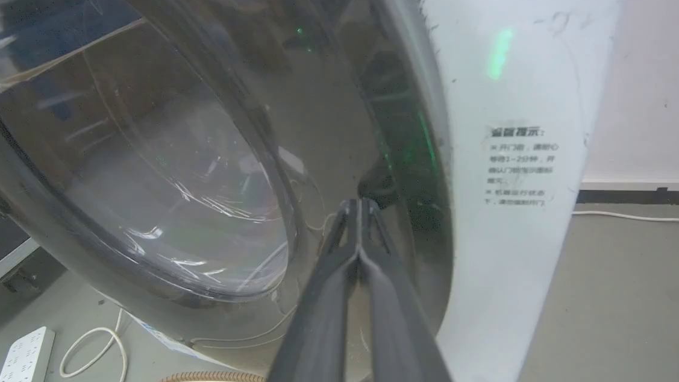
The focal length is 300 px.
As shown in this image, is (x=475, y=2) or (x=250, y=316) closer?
(x=475, y=2)

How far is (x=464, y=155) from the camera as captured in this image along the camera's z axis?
0.15 m

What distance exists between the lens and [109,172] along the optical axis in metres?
0.34

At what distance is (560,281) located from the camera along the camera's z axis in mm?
558

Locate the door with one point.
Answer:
(359, 127)

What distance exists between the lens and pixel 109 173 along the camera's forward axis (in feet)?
1.11

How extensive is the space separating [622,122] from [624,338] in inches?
16.53

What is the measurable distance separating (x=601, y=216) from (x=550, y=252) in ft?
2.28

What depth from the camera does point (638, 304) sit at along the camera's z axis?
48.7 centimetres

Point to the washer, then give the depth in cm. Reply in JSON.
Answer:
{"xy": [510, 97], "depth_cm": 12.4}

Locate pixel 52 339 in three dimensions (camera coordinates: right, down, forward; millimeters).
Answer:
(-744, 385, 748)

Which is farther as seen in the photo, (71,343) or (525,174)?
(71,343)

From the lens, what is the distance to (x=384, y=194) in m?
0.13

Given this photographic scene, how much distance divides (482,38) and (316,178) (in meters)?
0.09

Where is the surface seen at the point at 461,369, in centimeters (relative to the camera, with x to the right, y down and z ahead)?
(12.1, 17.8, 28.5)

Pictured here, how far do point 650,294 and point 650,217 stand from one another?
0.722 feet

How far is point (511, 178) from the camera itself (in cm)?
14.5

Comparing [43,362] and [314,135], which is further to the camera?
[43,362]

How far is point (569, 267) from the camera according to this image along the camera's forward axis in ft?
1.90
